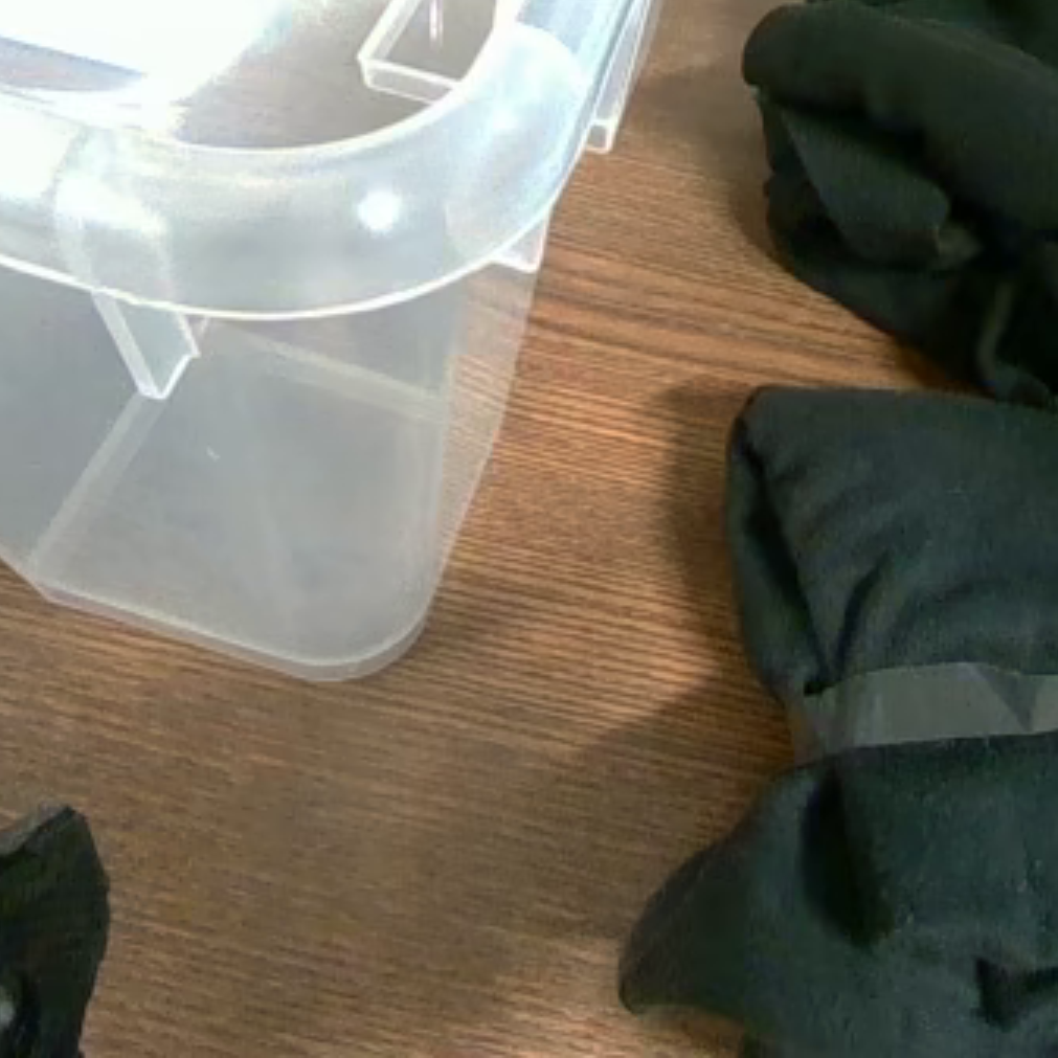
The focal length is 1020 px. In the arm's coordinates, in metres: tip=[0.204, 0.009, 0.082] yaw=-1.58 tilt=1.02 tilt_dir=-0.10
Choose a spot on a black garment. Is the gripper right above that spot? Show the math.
Black garment: at (1003, 585)
Spot straight below the gripper: (510, 995)
Offset right in the image ≈ 0.083 m
Offset up in the image ≈ 0.065 m
Image right, in the arm's axes = (cos(yaw), sin(yaw)) = (cos(-1.58), sin(-1.58)) = (-0.009, -1.000)
Image up, in the arm's axes = (-sin(yaw), cos(yaw)) = (1.000, -0.009)
Move = offset right × image right + offset up × image up = 0.083 × (-0.009, -1.000) + 0.065 × (1.000, -0.009) = (0.064, -0.084) m
Target = tip + move = (0.204, 0.009) + (0.064, -0.084) = (0.268, -0.075) m
Distance to move = √(0.064² + (-0.084)²) = 0.106 m
Lined up (within 0.02 m)? 0.106 ≥ 0.02, so no
